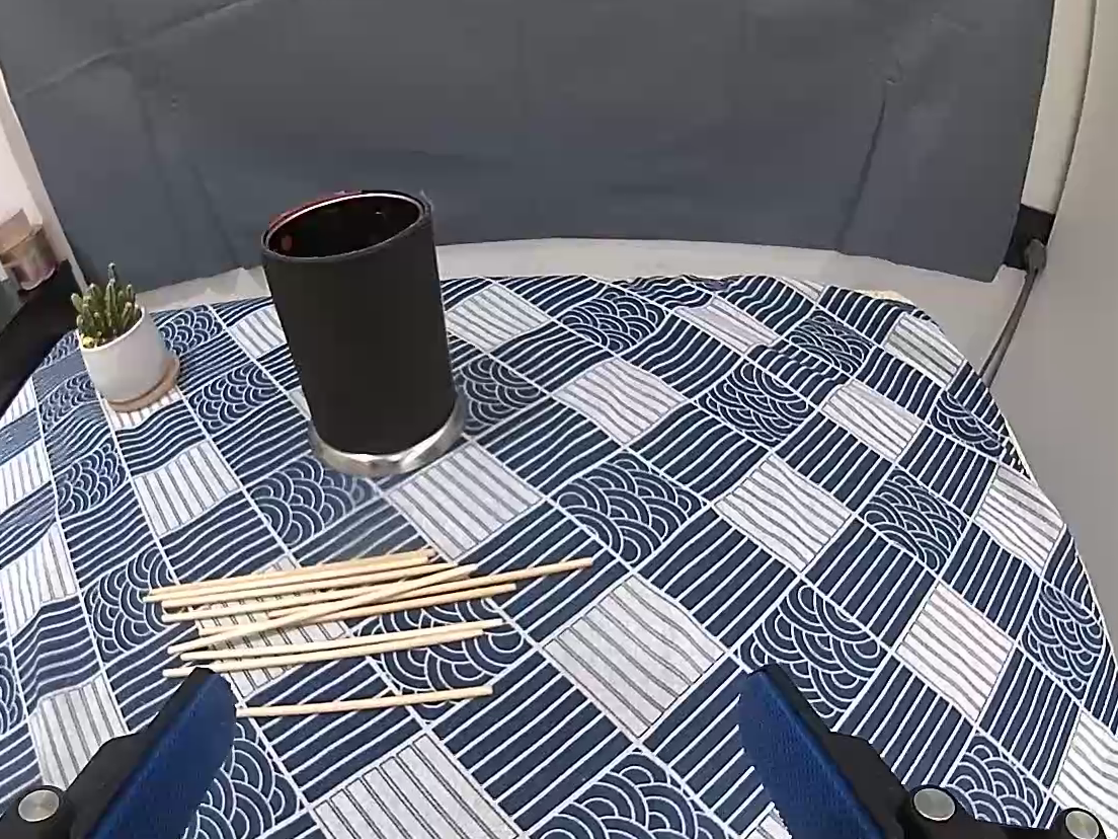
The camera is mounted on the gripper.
[request] Suppose the image is a map with north at the top. Is the grey upholstered backrest at 673,32 north of the small potted succulent at 123,348?
[reply] yes
[request] After turning the image 90 degrees counterclockwise, is the small potted succulent at 123,348 above or below the grey upholstered backrest at 673,32?
[reply] below
[request] In this frame rotated by 180 degrees, is the grey upholstered backrest at 673,32 to the right or left of the small potted succulent at 123,348?
[reply] left
[request] Where should a robot be, right or left of the black cylindrical holder at 353,280, to pull it away from the side edge of the picture it's nearest?
[reply] right
